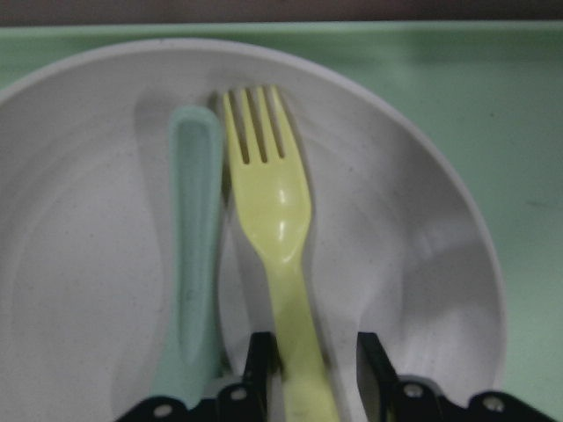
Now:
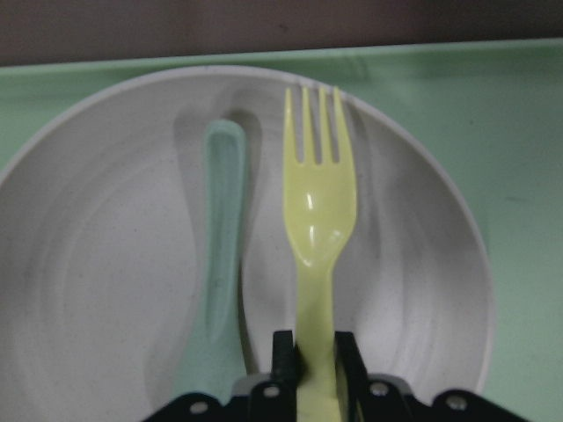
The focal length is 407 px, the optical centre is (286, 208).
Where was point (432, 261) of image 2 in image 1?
[434, 267]
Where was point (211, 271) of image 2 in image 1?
[182, 281]
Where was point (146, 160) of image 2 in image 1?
[102, 153]
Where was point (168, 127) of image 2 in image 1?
[126, 115]
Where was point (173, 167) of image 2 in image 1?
[135, 161]
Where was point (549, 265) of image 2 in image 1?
out of view
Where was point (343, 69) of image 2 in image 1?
[332, 46]
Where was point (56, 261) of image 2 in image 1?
[0, 272]
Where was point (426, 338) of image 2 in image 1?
[427, 352]
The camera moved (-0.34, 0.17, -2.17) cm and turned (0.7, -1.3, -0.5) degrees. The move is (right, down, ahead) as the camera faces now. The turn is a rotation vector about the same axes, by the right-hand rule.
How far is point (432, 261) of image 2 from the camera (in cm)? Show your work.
Same point in image 1: (434, 267)
Lens distortion: small
Corrected for the turn = (434, 267) rotated by (-0.7, 1.3, 0.5) degrees = (444, 274)
Disparity in y = 274 - 261 = 13 px
Pixels from centre = 274 - 208 = 66 px
Depth = (focal length * move down - pixels from centre * move ahead) / disparity = (407 * 0.17 - 66 * (-2.17)) / 13 = (69.19 - (-143.22)) / 13 = 212.41 / 13 = 16.3 cm
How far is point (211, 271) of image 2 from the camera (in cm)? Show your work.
Same point in image 1: (182, 281)
Lens distortion: small
Corrected for the turn = (182, 281) rotated by (-0.7, 1.3, 0.5) degrees = (191, 285)
Disparity in x = 191 - 211 = -20 px
Pixels from centre = 191 - 286 = -95 px
Depth = (focal length * move right - pixels from centre * move ahead) / disparity = (407 * (-0.34) - (-95) * (-2.17)) / (-20) = (-138.38 - 206.15) / (-20) = -344.53 / (-20) = 17.2 cm
